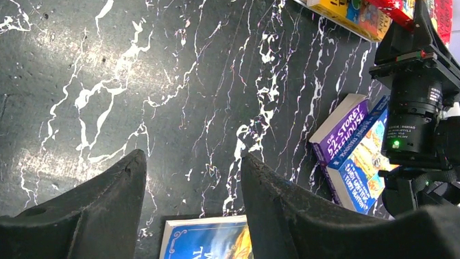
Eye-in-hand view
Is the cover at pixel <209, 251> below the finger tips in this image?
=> Yes.
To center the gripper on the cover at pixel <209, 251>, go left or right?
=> Right.
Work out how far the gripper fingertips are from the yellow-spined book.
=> 39.4 centimeters.
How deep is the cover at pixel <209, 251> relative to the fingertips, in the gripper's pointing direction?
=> 4.0 centimeters.
